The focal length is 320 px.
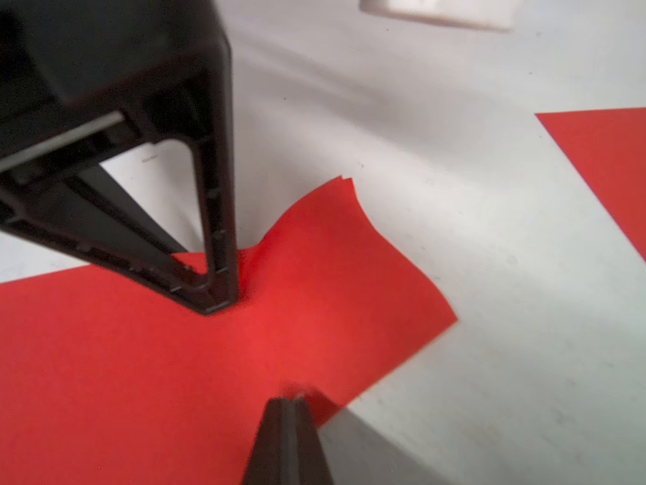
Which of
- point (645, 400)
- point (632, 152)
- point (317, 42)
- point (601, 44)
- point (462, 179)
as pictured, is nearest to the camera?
point (645, 400)

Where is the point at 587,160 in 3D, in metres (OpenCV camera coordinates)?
(0.131, -0.039, 0.176)

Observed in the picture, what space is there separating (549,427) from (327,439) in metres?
0.069

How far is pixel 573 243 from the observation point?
0.483ft

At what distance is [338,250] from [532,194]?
9.8cm

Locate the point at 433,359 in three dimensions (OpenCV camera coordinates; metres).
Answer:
(0.037, 0.037, 0.115)

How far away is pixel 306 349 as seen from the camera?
111 mm

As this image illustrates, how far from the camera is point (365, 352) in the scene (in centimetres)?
11.2

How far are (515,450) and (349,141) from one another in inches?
5.18

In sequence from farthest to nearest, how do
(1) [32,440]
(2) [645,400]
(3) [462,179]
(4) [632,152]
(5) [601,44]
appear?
(5) [601,44], (4) [632,152], (3) [462,179], (2) [645,400], (1) [32,440]

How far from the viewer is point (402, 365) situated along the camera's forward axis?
0.369 ft

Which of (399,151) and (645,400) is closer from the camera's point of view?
(645,400)

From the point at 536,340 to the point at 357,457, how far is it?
7.5 cm

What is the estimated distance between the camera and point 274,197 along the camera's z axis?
14.3cm

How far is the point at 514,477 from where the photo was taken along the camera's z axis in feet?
0.331

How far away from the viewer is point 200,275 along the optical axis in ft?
0.343

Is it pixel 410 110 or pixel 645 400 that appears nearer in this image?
pixel 645 400

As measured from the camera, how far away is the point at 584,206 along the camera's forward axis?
0.522ft

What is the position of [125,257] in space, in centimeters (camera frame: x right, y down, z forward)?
(-5.6, 0.4, 8.3)

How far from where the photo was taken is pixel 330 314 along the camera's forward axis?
0.384 ft

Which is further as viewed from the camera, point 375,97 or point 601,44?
point 601,44

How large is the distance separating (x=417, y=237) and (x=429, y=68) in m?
0.124

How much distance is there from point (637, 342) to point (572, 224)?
48 mm
